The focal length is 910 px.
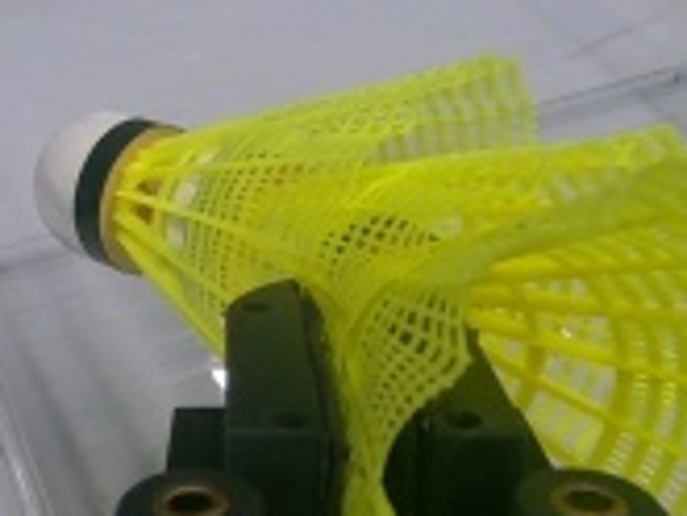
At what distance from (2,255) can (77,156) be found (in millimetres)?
80

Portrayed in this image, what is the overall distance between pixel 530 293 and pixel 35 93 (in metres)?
0.17

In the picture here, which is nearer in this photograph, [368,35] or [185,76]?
[185,76]

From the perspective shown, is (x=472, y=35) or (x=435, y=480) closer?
(x=435, y=480)

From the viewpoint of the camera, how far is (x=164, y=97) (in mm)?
265

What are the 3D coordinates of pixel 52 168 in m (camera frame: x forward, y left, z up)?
(0.148, 0.049, 0.015)

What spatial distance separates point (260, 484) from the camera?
73mm

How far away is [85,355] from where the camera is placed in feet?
0.66

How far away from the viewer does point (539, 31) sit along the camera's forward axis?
32.3cm

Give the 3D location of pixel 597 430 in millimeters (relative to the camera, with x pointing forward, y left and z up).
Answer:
(148, -40, -28)

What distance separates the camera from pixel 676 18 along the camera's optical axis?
13.51 inches

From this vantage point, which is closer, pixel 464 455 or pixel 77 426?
pixel 464 455

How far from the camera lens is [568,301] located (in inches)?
5.49

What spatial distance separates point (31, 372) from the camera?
0.20 m

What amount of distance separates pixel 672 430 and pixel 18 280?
0.485 feet

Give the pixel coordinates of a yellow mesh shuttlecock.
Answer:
(630,280)

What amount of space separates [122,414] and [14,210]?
0.07m

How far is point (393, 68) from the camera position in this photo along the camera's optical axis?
0.966ft
